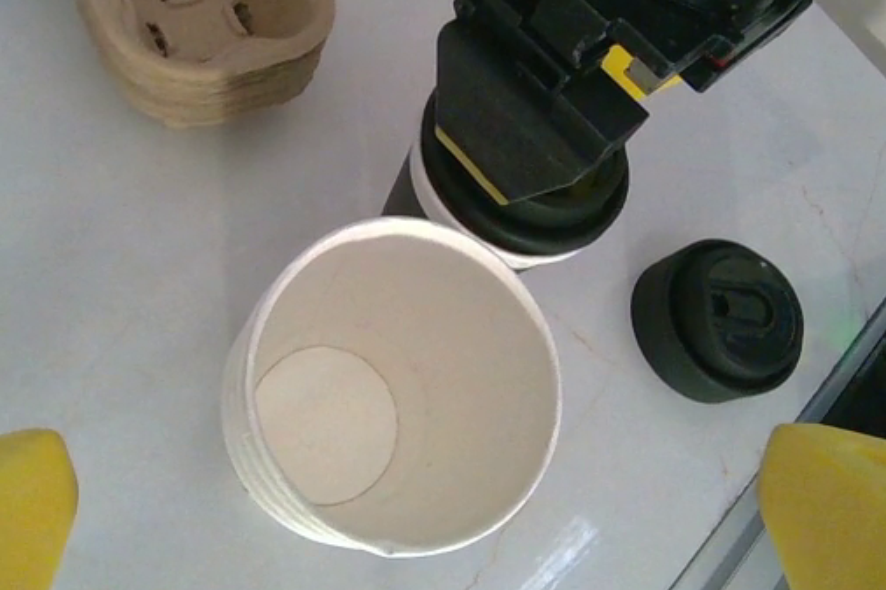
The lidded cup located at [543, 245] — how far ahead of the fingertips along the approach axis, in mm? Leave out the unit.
162
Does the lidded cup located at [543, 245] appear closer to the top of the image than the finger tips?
yes
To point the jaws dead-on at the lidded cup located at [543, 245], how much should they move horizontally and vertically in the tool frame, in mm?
right: 51; down: 56
